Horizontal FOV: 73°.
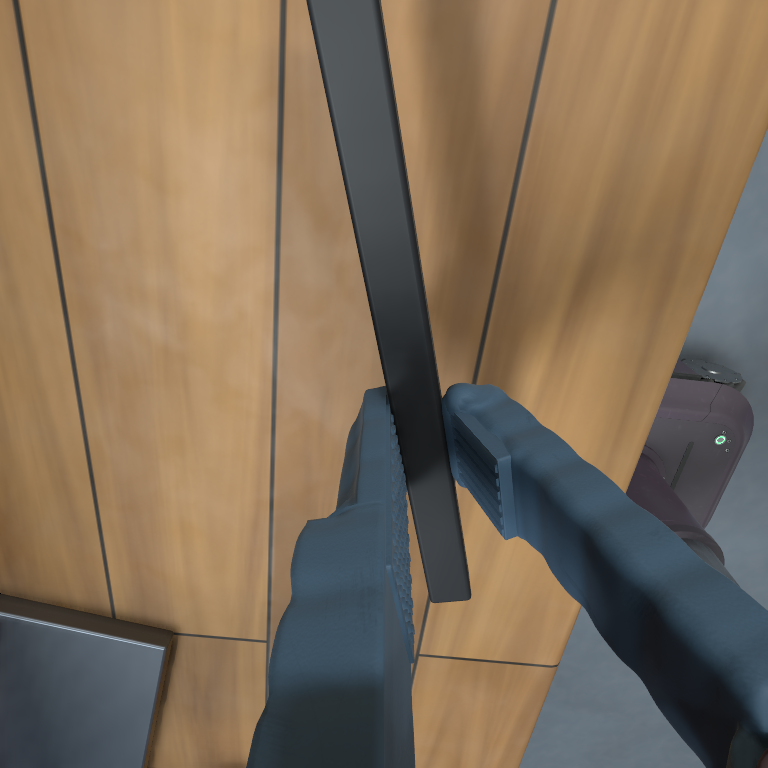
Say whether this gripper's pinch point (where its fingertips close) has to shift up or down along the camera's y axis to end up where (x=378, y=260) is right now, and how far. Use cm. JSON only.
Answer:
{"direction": "up", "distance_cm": 5.3}

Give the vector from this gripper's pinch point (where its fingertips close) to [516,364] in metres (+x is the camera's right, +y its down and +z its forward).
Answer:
(0.059, -0.025, 0.052)

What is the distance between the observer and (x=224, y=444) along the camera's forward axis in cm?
27.8

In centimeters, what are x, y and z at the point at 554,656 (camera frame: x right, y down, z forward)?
(11.4, 18.3, 34.7)

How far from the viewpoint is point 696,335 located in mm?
1090

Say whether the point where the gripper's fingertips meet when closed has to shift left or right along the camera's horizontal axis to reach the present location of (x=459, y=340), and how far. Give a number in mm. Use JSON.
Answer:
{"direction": "right", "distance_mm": 31}

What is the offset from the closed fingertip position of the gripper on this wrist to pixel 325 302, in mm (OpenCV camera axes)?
(-33, -54, 40)

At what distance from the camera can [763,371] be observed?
1124mm

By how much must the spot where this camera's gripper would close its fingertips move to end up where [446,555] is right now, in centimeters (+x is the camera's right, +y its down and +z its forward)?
(1.9, 5.3, 0.6)

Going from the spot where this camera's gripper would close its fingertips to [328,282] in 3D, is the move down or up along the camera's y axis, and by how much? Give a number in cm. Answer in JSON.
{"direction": "up", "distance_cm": 6.3}

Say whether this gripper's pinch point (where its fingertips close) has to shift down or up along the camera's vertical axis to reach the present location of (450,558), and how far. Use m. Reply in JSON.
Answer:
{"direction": "down", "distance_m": 0.055}

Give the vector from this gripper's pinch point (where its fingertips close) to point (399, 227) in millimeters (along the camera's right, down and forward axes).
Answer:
(-1, -62, -51)

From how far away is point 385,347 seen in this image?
0.169 m

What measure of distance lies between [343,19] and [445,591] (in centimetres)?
20.2

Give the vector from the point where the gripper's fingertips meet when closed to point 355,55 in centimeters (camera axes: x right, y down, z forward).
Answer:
(-1.3, -10.0, -7.0)

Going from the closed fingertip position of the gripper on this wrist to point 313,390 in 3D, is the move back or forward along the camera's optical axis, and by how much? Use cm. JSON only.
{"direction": "forward", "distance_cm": 6.0}

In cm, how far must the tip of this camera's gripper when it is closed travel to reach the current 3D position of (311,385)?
7.4

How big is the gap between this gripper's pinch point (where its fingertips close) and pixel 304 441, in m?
0.089
